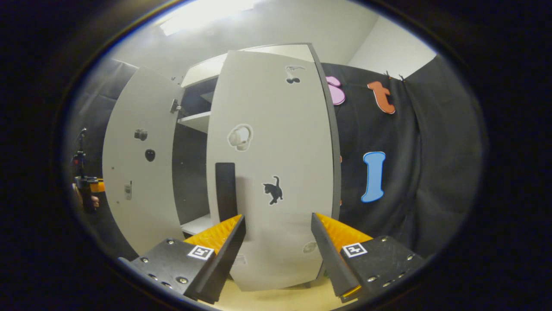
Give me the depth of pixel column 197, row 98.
47.7cm
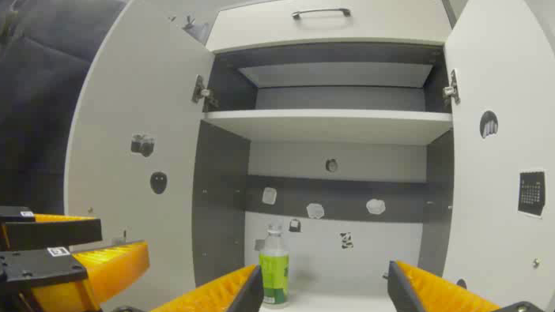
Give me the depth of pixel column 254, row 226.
67.8cm
